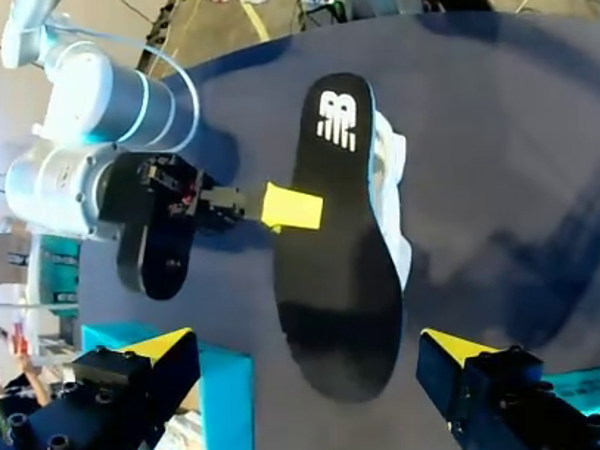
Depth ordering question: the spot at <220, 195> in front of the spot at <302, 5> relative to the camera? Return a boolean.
True
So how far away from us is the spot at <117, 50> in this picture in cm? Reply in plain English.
The camera depth at the spot at <117, 50> is 181.8 centimetres.
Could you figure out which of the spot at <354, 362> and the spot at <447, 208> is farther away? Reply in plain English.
Of the spot at <354, 362> and the spot at <447, 208>, the one with the larger depth is the spot at <447, 208>.
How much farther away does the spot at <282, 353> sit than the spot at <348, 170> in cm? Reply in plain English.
Along the viewing axis, the spot at <282, 353> lies beyond the spot at <348, 170> by 28.1 centimetres.
